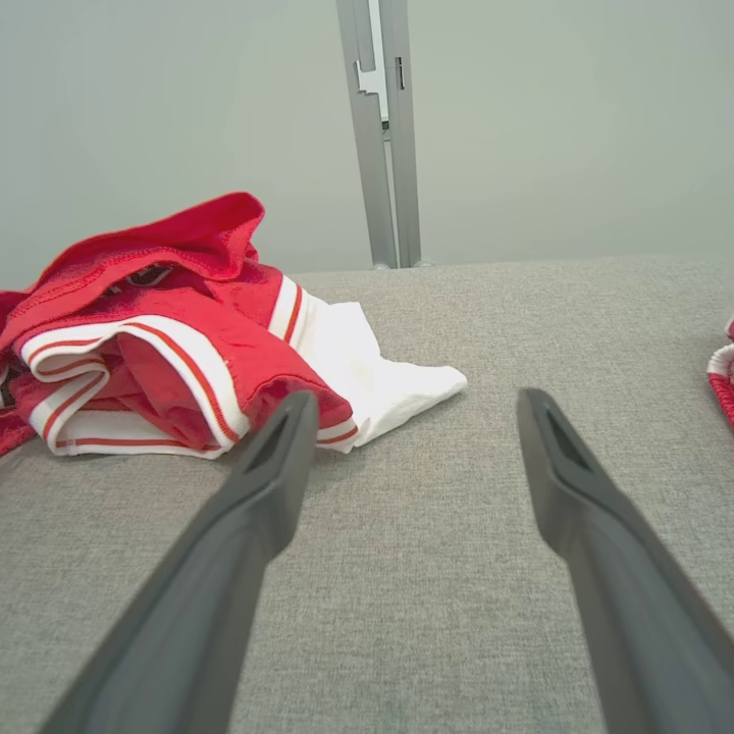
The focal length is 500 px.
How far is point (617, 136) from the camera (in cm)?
63.4
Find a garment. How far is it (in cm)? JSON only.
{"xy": [151, 350], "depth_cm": 22.1}
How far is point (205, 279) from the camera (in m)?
0.25
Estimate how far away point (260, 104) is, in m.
0.64
